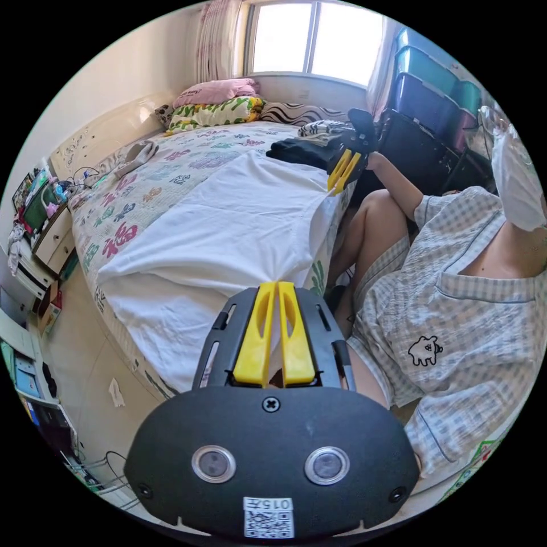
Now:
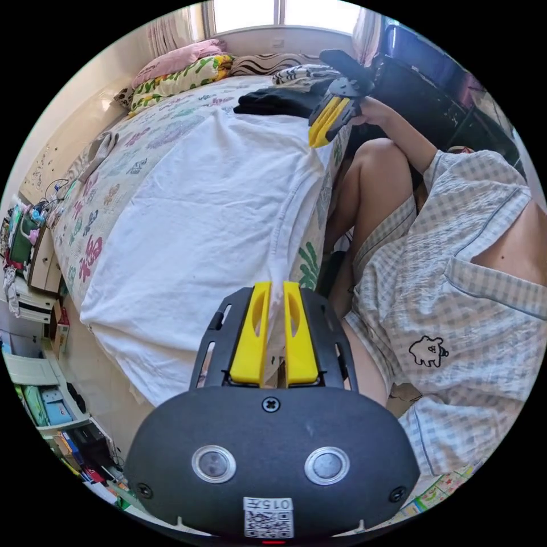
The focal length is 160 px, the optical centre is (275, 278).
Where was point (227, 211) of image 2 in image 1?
[262, 222]
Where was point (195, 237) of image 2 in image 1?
[235, 235]
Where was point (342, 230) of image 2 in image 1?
[344, 266]
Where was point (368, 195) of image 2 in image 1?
[369, 232]
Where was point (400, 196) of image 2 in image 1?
[397, 234]
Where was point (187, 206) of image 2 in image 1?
[227, 214]
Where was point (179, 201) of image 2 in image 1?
[220, 210]
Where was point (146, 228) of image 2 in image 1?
[186, 224]
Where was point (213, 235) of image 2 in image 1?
[251, 236]
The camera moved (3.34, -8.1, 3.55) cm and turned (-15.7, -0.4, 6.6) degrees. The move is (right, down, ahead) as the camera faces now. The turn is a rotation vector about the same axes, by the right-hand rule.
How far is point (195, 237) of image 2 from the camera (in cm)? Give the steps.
Same point in image 1: (235, 235)
Lens distortion: too large to triangulate
Depth by eye ≈ 21.5 cm
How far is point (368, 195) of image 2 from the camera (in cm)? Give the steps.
Same point in image 1: (369, 232)
Lens distortion: too large to triangulate
Depth by eye ≈ 38.5 cm
